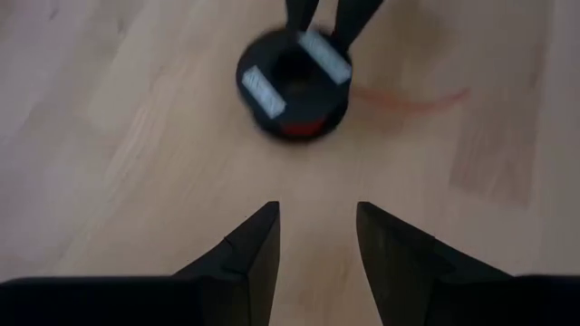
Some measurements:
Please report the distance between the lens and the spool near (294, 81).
Around 17.0 cm.
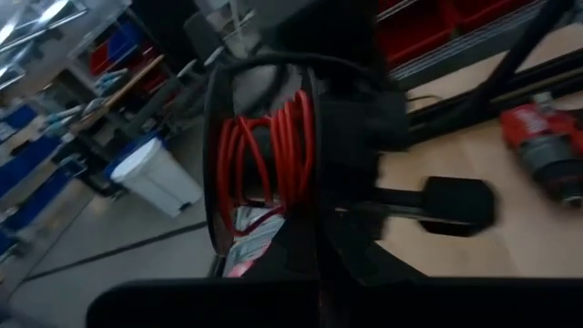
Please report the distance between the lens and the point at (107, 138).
Around 350.3 cm.
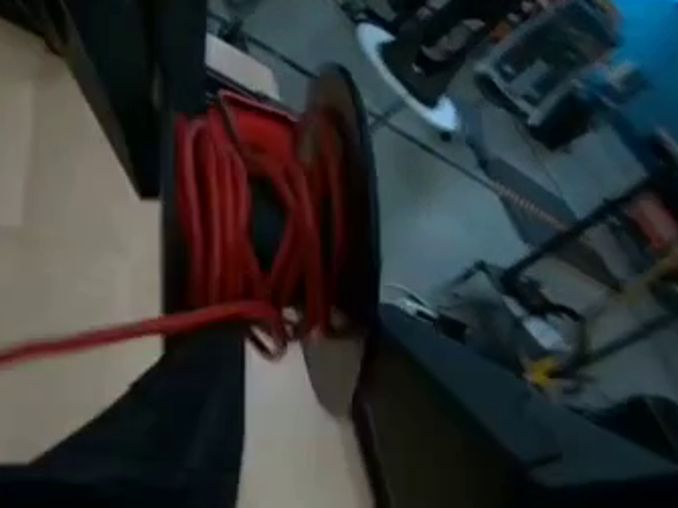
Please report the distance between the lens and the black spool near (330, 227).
Around 11.3 cm.
